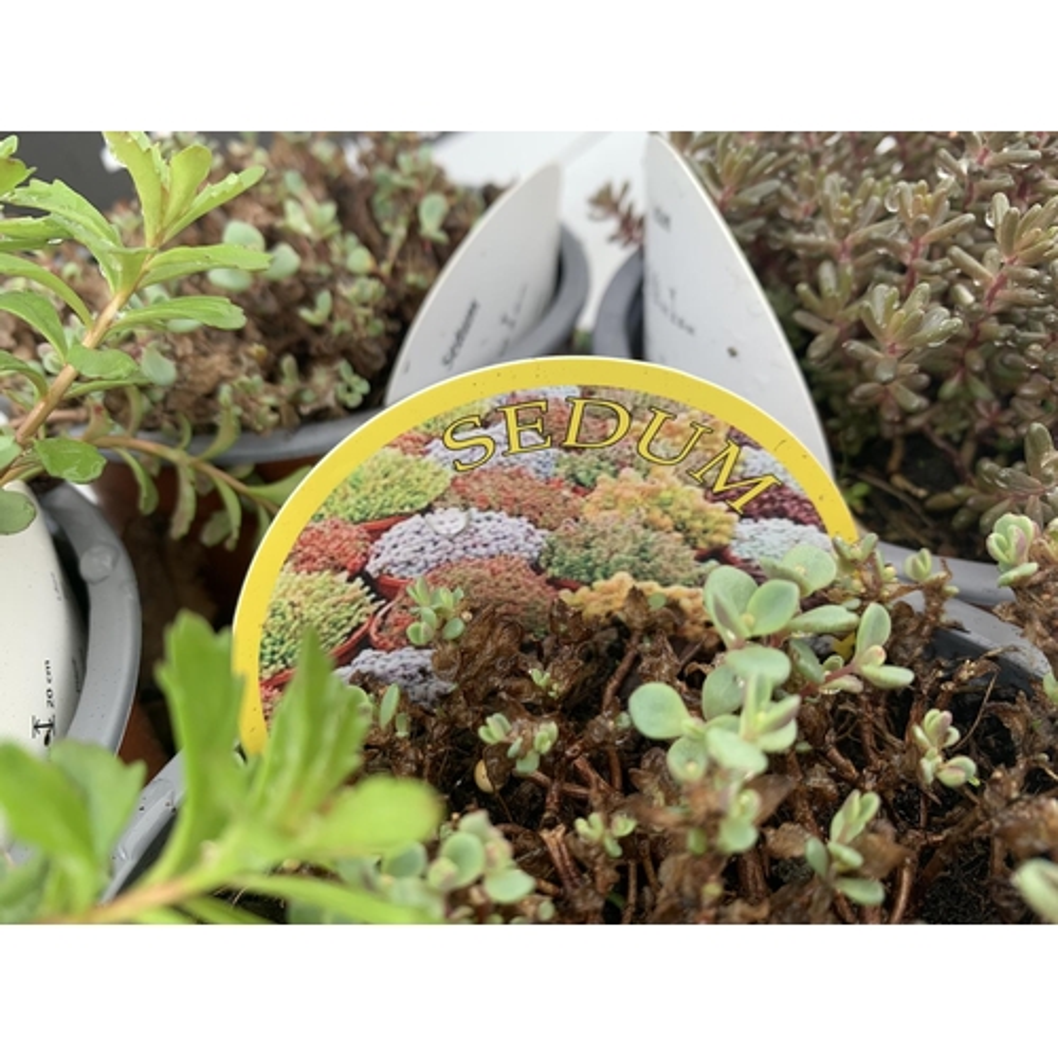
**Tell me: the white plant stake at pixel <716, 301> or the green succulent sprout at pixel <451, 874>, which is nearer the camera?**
The green succulent sprout.

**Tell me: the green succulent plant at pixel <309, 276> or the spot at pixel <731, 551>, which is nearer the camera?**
The spot at pixel <731, 551>.

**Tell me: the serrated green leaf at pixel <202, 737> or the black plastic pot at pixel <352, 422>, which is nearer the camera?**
The serrated green leaf.

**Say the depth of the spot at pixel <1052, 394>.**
9.0in.

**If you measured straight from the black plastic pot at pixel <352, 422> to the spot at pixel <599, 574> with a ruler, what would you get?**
2.5in.

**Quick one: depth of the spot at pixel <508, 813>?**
7.9in.

